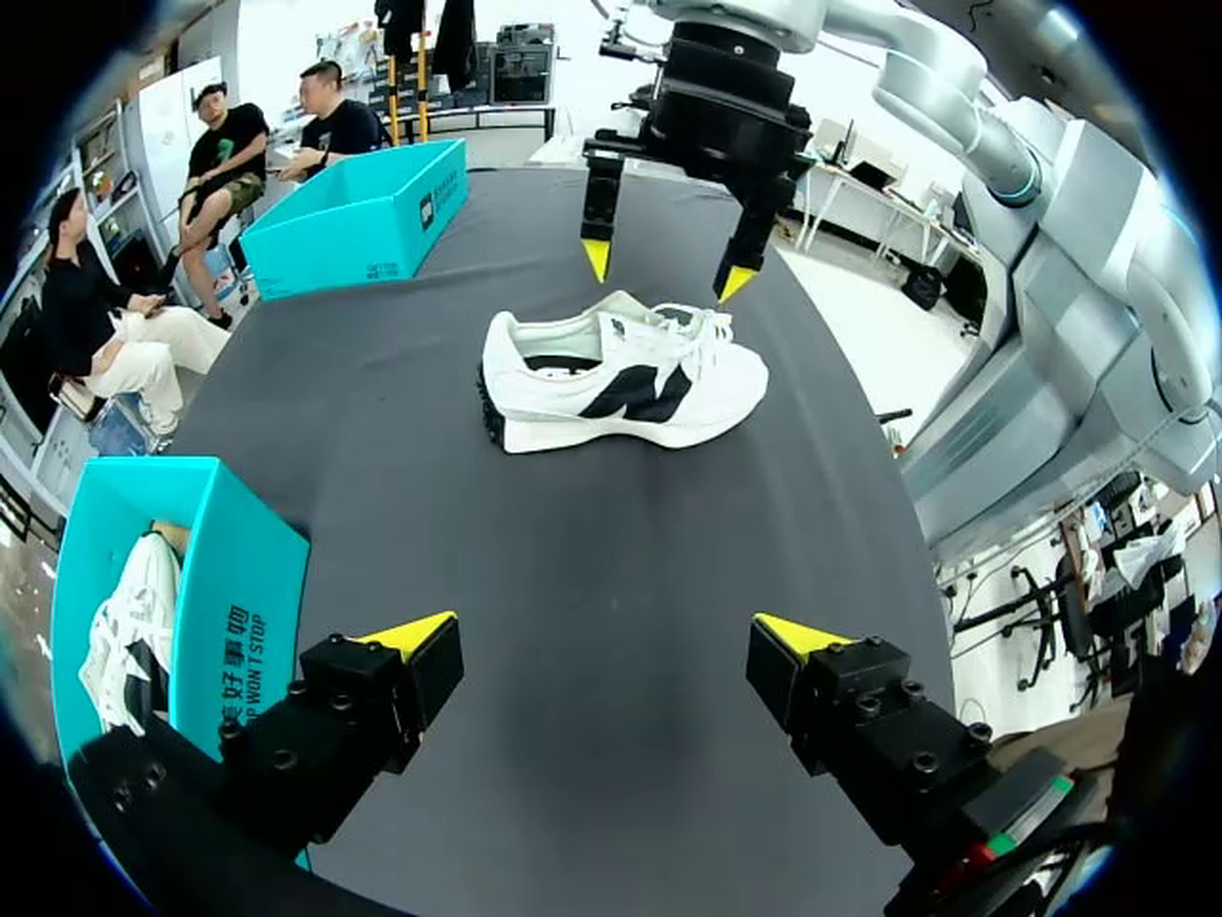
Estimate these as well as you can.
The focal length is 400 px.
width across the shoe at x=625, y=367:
12.6 cm
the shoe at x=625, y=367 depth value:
31.6 cm
